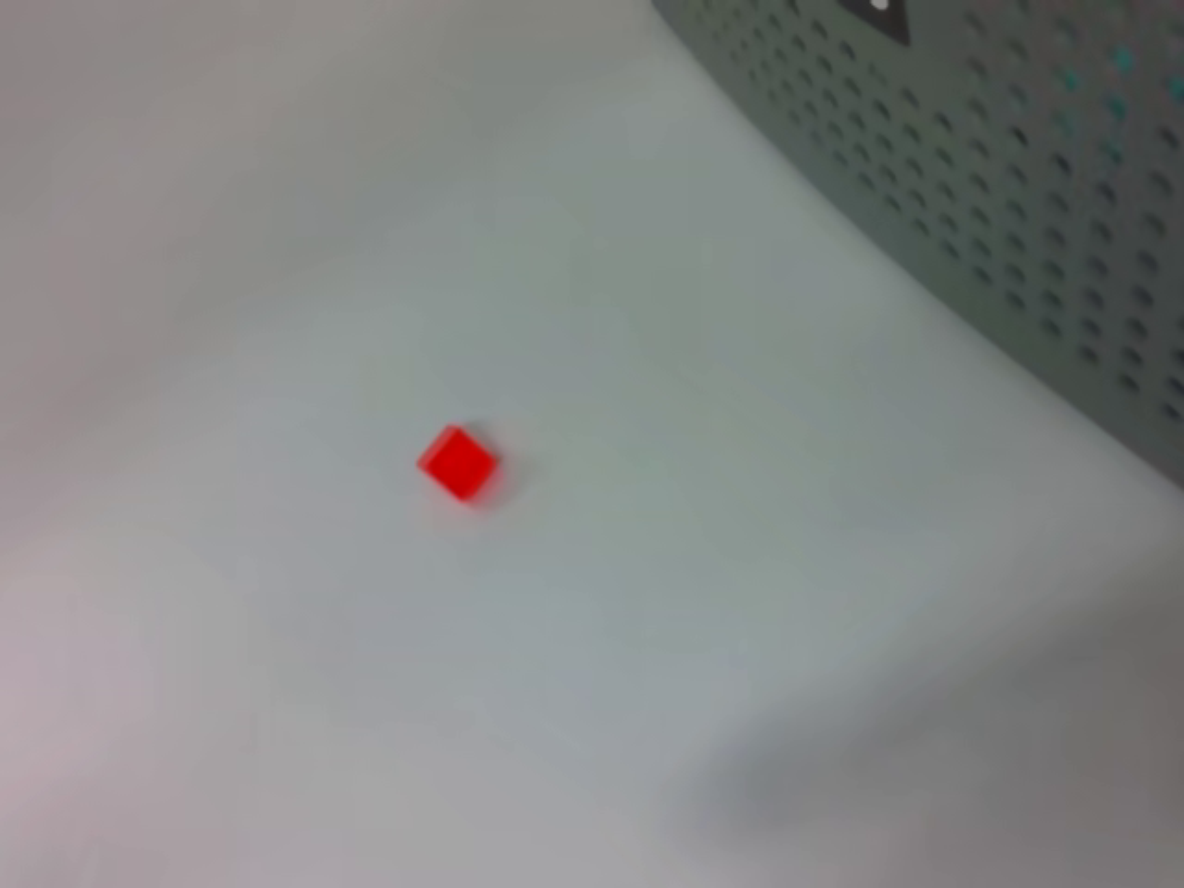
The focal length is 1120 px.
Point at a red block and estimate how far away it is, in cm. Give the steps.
Position in the image: (457, 461)
Edge pixels: (433, 442), (485, 483)
Apparent size = sqrt((485 - 433)^2 + (483 - 442)^2) = 66 px
Real size: about 1.9 cm
Distance from the camera = focal length * real size / apparent size = 1120 * 1.9 / 66 = 32.2 cm
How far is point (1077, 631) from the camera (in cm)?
25.2
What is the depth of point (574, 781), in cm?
27.5
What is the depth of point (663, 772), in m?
0.27
